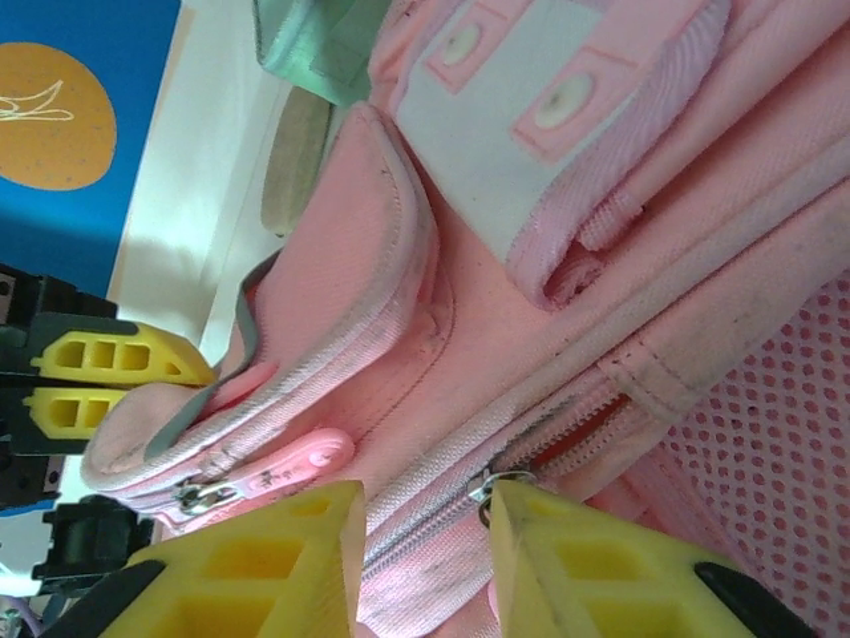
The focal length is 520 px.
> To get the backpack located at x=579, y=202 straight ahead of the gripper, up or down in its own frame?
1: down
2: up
2
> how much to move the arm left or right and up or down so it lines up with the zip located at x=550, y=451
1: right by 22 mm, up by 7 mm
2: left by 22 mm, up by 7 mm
1
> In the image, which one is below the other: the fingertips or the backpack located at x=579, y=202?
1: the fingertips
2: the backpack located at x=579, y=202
1
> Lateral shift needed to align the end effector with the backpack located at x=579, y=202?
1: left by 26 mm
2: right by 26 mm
2
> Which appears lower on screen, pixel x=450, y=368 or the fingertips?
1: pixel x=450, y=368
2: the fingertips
2
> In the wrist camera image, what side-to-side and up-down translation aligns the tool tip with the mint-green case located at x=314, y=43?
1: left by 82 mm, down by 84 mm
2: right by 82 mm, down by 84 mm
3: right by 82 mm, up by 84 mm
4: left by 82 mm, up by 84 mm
4
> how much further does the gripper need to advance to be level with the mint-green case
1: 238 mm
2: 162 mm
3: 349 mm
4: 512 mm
3
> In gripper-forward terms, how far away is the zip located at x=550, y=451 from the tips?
7 mm
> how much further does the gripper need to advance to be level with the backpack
23 mm
